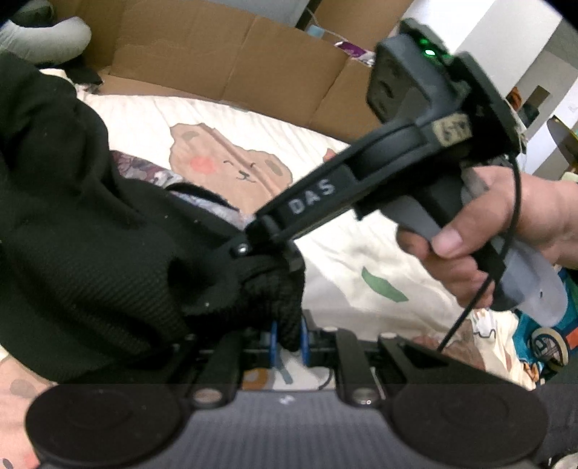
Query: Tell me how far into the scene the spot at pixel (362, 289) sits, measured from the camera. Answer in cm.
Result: It's 31.8 centimeters away.
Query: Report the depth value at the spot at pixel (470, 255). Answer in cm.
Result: I'd estimate 13.2 centimeters.
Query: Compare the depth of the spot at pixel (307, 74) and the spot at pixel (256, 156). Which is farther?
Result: The spot at pixel (307, 74), by depth.
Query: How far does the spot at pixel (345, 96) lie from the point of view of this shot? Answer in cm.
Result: That's 49.1 centimeters.
